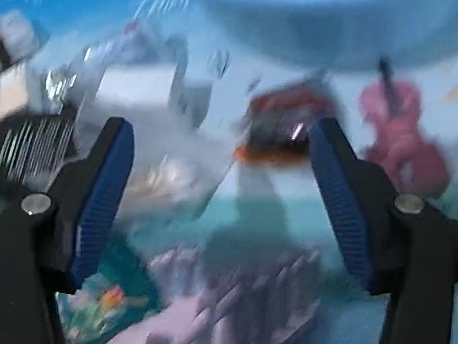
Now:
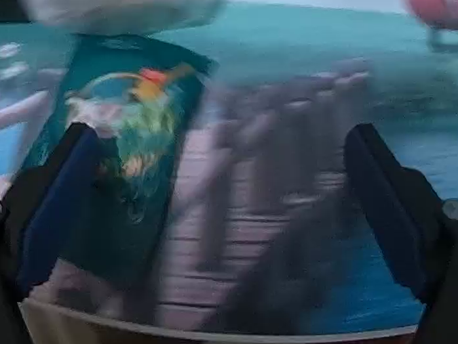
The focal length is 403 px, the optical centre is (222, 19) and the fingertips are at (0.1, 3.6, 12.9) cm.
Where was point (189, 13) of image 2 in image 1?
[181, 215]
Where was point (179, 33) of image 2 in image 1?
[177, 224]
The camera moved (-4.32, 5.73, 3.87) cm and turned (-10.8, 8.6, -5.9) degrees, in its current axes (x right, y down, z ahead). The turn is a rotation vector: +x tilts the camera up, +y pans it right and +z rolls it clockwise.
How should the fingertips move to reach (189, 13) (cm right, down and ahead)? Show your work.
Same point in image 1: (181, 215)
Lens distortion: too large to triangulate
Depth by eye ≈ 14.9 cm
Right of the camera = (x - centre x) × depth / focal length = (189 - 222) × 14.9 / 403 = -1.2 cm
Down from the camera = (y - centre y) × depth / focal length = (13 - 19) × 14.9 / 403 = -0.2 cm
Offset = (right, down, depth) - fingertips = (-1.2, -0.2, 14.9) - (0.1, 3.6, 12.9) = (-1.3, -3.8, 2.0) cm
Between the fingers? no
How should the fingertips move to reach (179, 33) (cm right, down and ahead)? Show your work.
Same point in image 1: (177, 224)
Lens distortion: too large to triangulate
Depth by eye ≈ 15.4 cm
Right of the camera = (x - centre x) × depth / focal length = (179 - 222) × 15.4 / 403 = -1.6 cm
Down from the camera = (y - centre y) × depth / focal length = (33 - 19) × 15.4 / 403 = 0.5 cm
Offset = (right, down, depth) - fingertips = (-1.6, 0.5, 15.4) - (0.1, 3.6, 12.9) = (-1.7, -3.1, 2.5) cm
Between the fingers? no
